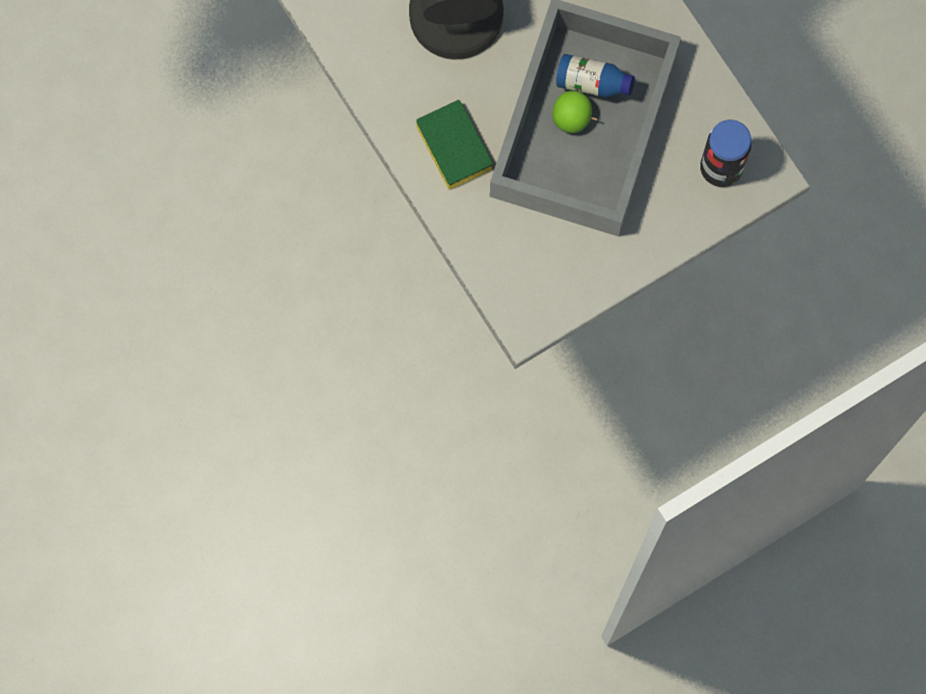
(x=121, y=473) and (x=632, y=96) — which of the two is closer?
(x=632, y=96)

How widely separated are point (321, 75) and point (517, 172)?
42.26 inches

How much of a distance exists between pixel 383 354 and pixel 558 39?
3.228ft

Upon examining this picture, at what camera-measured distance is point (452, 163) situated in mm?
3679

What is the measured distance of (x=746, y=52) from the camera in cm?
469.8

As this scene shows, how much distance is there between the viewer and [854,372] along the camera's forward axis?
455.4 centimetres

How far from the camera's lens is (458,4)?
3.557m

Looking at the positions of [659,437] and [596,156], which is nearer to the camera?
[596,156]

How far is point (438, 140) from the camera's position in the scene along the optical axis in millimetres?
3687

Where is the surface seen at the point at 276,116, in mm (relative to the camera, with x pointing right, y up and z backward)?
(-350, 433, -4669)

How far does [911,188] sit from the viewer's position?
182.49 inches

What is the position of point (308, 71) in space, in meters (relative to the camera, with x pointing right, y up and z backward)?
(-0.291, 0.518, -4.690)

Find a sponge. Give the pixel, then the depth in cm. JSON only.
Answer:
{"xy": [453, 145], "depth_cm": 368.5}

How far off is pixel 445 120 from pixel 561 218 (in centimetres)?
22.7

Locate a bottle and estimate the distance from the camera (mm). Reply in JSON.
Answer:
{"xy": [592, 77], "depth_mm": 3659}

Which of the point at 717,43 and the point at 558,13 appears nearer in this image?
the point at 558,13

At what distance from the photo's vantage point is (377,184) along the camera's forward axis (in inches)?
182.60

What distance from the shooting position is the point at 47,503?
4.499 m

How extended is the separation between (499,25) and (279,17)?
107.6 centimetres
